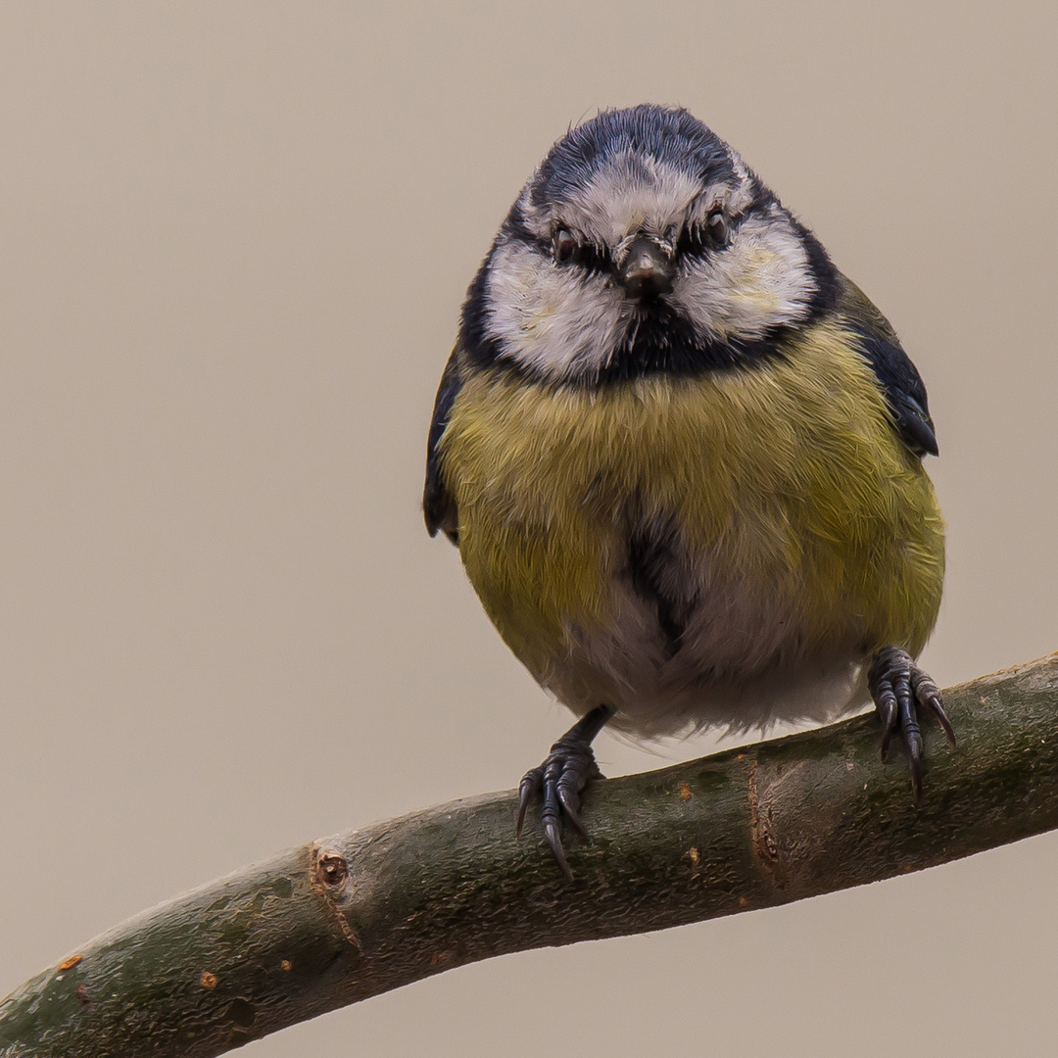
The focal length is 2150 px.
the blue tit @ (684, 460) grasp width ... 0.058 m.
